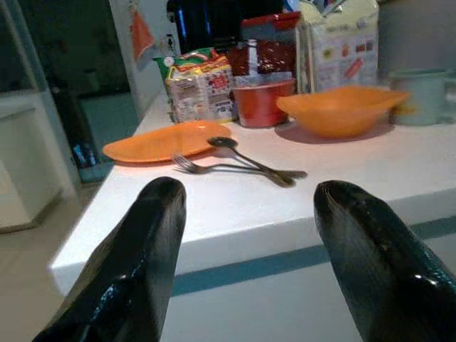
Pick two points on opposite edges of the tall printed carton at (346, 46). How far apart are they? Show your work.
True span ~ 14.5 cm
Endpoints: (298, 46), (377, 46)
Span in the image = 377 - 298 = 79 px
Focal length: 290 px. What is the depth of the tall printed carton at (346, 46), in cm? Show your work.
Depth = focal length * true span / span in the image = 290 * 14.5 / 79 = 53.2 cm
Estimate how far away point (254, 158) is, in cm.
40.6
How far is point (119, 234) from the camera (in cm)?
6.7
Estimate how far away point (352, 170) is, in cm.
33.0
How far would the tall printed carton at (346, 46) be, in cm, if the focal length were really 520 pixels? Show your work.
Depth = focal length * true span / span in the image = 520 * 14.5 / 79 = 95.4 cm
